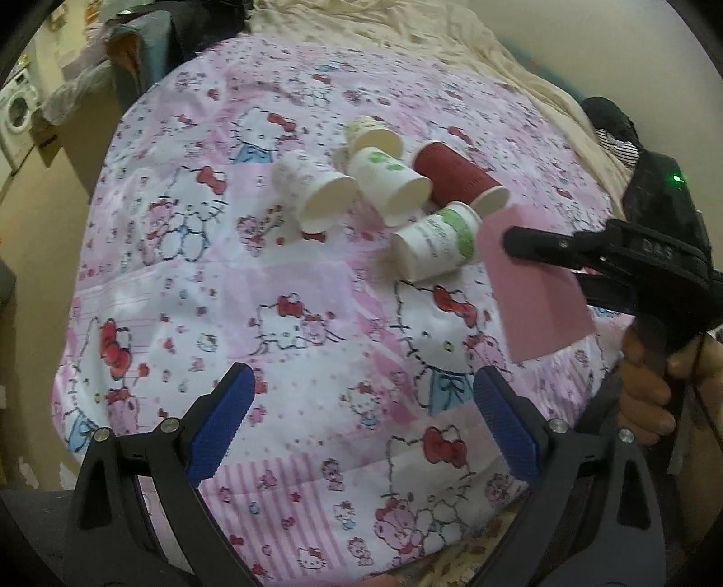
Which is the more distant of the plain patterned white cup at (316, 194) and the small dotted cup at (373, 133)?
Farther: the small dotted cup
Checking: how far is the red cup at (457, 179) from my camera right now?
12.0 inches from the camera.
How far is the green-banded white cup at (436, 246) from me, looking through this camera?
The camera is 9.8 inches from the green-banded white cup at (436, 246).
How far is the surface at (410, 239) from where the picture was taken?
It's about 9.8 inches away.
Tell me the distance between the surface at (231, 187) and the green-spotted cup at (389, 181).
Around 7.1 inches, point to point.
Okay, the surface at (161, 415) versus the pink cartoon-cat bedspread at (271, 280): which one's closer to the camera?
The closer one is the surface at (161, 415).
